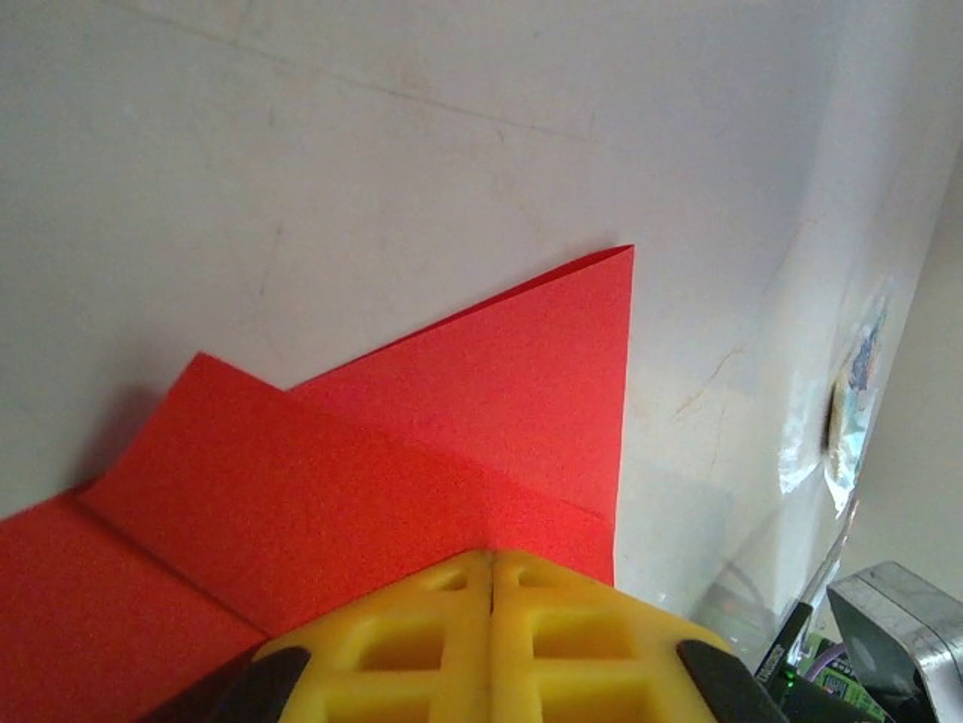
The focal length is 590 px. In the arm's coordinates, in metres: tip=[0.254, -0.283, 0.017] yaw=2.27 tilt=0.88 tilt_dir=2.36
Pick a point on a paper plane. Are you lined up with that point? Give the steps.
Paper plane: at (393, 437)
Where the gripper would land if lowered straight down: (477, 572)
Error right in the image ~ -0.016 m
Error up in the image ~ 0.032 m
Image right, in the arm's axes = (cos(yaw), sin(yaw)) = (cos(2.27), sin(2.27)) = (-0.644, 0.765)
Image up, in the arm's axes = (-sin(yaw), cos(yaw)) = (-0.765, -0.644)
Move = error right * image right + error up * image up = -0.016 * (-0.644, 0.765) + 0.032 * (-0.765, -0.644) = (-0.014, -0.033) m
Goal = tip + move = (0.254, -0.283) + (-0.014, -0.033) = (0.240, -0.316) m
Distance to move = sqrt((-0.014)**2 + (-0.033)**2) = 0.036 m
Lined up (within 0.02 m)? 0.036 >= 0.02, so no
